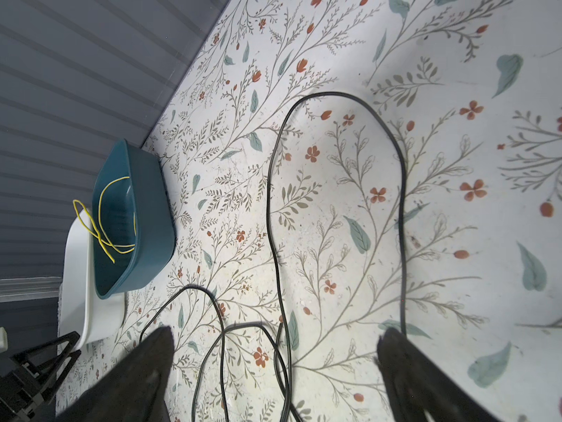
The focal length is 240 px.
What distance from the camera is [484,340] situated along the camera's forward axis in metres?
0.153

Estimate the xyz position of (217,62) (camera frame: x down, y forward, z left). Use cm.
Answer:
(-22.8, 38.0, 10.4)

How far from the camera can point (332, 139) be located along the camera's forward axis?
236 millimetres

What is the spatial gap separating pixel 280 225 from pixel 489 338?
0.181 metres

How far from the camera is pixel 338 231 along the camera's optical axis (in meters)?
0.219

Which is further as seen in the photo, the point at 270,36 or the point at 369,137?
the point at 270,36

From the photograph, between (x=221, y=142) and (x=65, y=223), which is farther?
(x=65, y=223)

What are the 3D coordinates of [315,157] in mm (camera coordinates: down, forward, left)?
(-52, 245, -35)

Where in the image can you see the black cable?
(402, 219)

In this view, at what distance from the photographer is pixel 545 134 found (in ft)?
0.485

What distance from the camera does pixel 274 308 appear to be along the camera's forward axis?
0.251 meters

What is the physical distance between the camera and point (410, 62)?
7.89 inches

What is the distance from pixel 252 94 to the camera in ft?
1.044

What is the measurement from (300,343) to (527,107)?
0.240 metres

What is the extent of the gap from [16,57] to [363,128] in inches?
20.82

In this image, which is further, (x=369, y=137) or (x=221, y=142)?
(x=221, y=142)

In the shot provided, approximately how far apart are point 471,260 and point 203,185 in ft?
1.052

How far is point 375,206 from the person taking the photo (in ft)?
0.664
